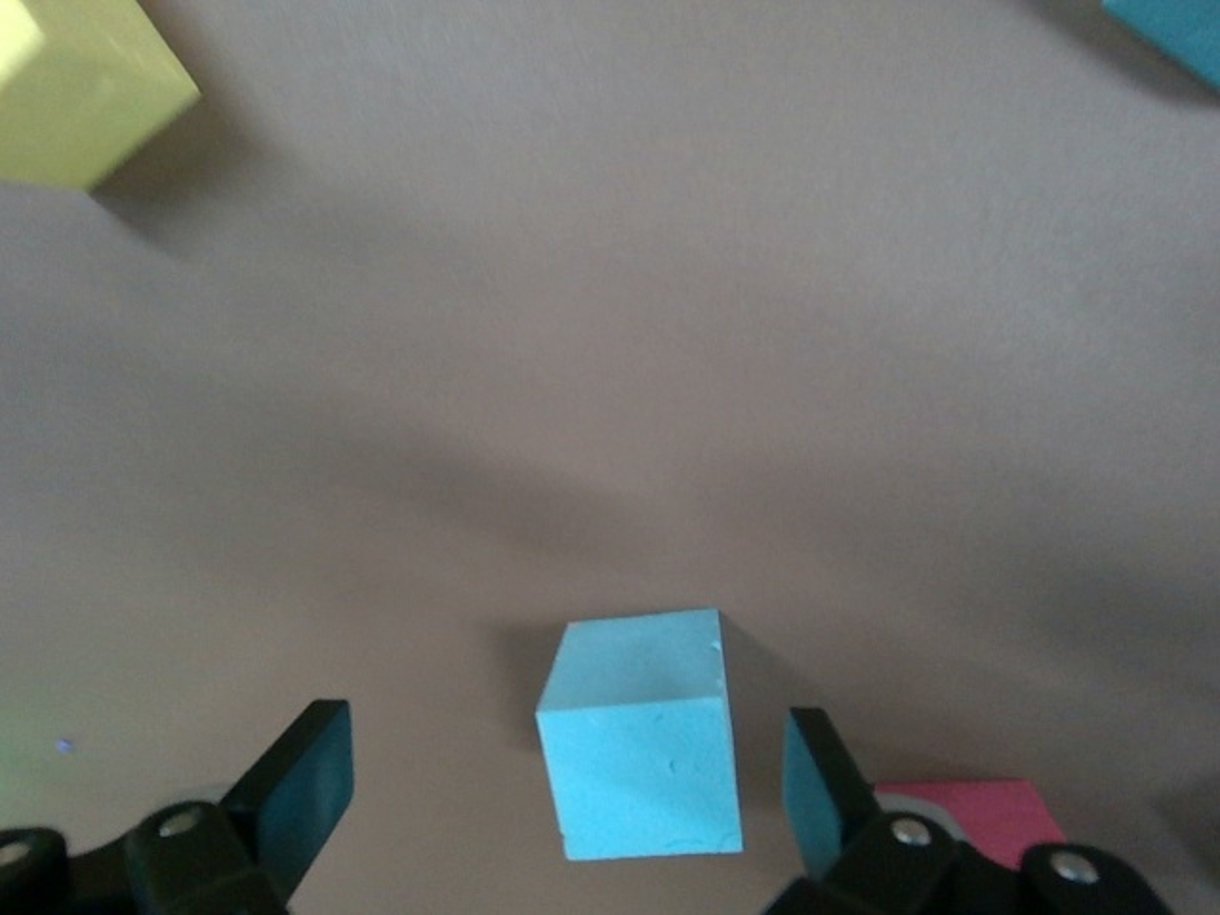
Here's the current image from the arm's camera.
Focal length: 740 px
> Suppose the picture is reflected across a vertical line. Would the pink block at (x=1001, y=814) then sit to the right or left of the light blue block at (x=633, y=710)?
Left.
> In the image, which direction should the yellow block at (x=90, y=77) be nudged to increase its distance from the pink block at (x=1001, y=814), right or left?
Left.
